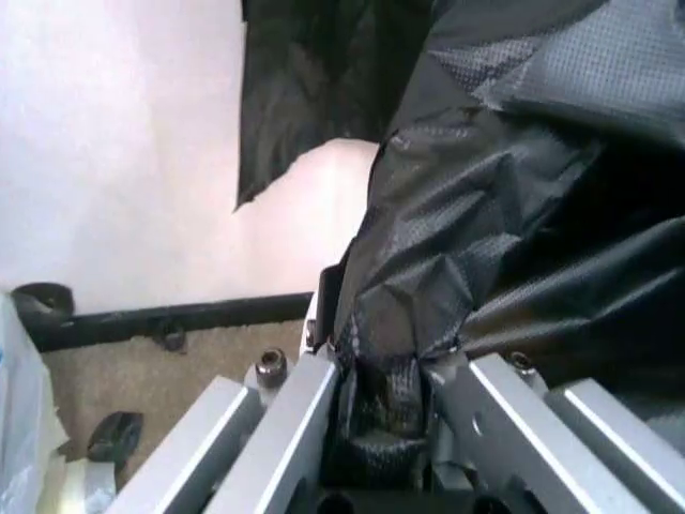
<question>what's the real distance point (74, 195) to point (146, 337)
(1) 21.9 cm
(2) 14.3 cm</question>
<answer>1</answer>
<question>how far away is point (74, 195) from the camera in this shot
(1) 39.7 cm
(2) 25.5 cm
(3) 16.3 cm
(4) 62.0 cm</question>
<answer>1</answer>
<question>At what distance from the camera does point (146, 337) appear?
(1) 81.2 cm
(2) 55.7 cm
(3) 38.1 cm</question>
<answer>2</answer>
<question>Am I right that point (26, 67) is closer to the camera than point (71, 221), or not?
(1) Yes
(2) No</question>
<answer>1</answer>
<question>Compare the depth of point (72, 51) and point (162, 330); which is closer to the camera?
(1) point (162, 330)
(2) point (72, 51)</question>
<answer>2</answer>
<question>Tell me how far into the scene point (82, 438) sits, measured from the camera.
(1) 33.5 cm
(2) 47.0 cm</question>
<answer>2</answer>
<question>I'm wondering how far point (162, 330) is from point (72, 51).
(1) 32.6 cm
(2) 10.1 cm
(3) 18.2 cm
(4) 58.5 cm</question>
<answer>1</answer>
